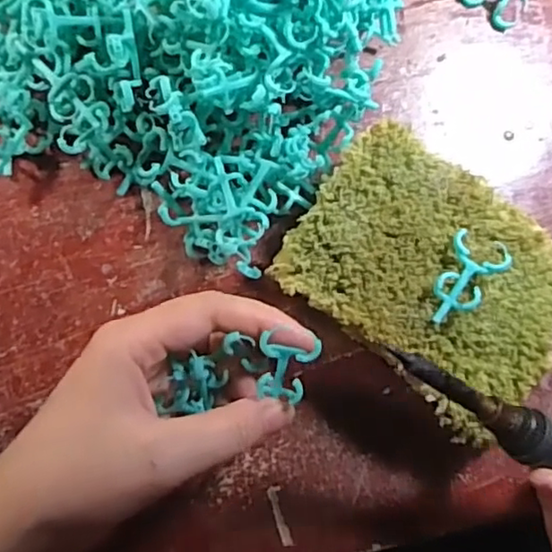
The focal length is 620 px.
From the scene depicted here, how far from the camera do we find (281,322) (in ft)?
0.843

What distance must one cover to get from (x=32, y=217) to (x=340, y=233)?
5.95 inches

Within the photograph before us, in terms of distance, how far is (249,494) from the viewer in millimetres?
296

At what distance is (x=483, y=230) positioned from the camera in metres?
0.277

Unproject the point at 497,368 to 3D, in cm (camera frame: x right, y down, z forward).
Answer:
(10.1, 4.2, 28.1)

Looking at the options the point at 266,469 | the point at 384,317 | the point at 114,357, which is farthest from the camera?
the point at 266,469

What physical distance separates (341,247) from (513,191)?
111mm

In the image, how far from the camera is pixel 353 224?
275 millimetres

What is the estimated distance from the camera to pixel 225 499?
295mm

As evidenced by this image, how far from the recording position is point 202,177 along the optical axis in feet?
0.966

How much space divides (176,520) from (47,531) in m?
0.088

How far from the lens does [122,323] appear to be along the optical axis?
24.4cm

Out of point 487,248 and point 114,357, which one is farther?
point 487,248

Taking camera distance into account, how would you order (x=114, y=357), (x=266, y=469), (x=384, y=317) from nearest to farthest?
1. (x=114, y=357)
2. (x=384, y=317)
3. (x=266, y=469)

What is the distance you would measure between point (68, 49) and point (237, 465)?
0.695 ft

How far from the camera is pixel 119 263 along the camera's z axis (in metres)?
0.303

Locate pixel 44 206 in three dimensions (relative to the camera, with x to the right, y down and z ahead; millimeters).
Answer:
(-115, -34, 304)

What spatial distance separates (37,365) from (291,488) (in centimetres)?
13.8

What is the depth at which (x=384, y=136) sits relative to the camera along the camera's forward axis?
28.6 cm

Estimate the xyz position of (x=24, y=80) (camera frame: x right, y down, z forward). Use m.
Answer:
(-0.118, -0.092, 0.290)

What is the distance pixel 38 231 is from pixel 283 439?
15.8 cm

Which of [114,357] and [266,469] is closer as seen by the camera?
[114,357]

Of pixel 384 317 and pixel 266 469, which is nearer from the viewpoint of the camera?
pixel 384 317
